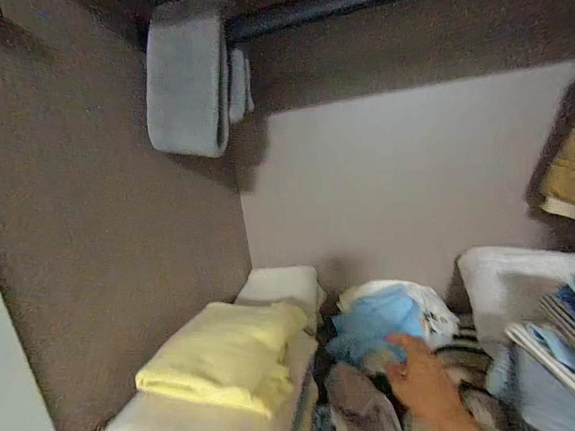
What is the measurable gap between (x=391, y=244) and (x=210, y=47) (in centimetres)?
72.1

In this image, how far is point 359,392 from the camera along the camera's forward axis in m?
0.511

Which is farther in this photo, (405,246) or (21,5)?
(405,246)

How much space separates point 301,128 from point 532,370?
2.316 ft

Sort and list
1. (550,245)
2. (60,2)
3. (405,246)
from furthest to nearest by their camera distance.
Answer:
(405,246) → (550,245) → (60,2)

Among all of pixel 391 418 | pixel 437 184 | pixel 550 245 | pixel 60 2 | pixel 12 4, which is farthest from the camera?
pixel 437 184

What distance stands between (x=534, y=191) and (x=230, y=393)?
688mm

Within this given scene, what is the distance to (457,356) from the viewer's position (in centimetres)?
53.8

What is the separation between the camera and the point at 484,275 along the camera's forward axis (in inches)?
21.87

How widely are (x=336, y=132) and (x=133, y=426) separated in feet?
2.608

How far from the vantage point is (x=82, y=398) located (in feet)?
1.158

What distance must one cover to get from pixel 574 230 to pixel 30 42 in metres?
0.896

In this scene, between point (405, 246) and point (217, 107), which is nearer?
point (217, 107)

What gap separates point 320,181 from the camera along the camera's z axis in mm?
914

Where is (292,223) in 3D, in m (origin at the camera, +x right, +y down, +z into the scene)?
(0.015, 0.025, 0.899)

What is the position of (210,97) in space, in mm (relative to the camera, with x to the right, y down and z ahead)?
(-118, -181, 432)

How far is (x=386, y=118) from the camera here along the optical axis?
2.660ft

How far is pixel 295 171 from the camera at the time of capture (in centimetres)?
87.0

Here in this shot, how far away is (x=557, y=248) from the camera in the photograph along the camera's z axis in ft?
1.863

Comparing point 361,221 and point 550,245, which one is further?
point 361,221

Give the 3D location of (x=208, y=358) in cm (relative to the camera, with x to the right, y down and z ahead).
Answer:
(-11.1, 20.0, 39.2)

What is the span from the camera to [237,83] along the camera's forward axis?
0.483 metres

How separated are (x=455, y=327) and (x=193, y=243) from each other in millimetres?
568
